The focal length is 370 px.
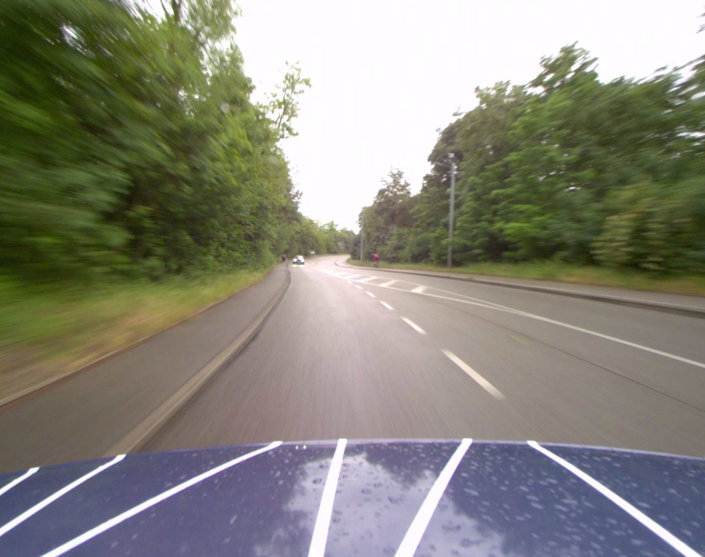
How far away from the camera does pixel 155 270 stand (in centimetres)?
999

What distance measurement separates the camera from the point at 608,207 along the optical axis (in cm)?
1739

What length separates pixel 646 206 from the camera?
13419 mm

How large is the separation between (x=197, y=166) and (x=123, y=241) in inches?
122

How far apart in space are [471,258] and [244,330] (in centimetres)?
2560

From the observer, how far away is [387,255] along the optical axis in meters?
48.6

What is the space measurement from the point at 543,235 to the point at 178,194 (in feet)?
57.3

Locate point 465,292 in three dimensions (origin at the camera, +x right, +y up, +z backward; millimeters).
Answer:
(4289, -499, -14236)

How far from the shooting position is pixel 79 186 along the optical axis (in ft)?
20.2

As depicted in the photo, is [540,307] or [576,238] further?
[576,238]

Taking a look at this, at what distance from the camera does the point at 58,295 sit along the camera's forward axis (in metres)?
6.61

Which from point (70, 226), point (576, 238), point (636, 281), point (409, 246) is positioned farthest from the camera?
point (409, 246)

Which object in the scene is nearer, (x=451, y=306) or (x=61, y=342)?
(x=61, y=342)

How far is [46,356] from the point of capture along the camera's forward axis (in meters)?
4.76

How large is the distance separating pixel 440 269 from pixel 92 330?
89.9 ft

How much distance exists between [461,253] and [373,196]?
45.4 metres

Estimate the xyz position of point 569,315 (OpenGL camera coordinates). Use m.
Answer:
(5.12, -0.87, -8.96)

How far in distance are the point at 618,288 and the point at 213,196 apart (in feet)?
48.4

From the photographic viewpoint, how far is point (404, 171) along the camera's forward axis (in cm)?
6051

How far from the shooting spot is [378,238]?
200 feet

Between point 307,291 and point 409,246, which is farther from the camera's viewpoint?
point 409,246

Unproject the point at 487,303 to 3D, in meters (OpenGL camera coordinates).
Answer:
(4.01, -0.72, -11.22)

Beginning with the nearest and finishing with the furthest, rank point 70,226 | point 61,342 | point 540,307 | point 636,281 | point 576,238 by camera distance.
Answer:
point 61,342 → point 70,226 → point 540,307 → point 636,281 → point 576,238
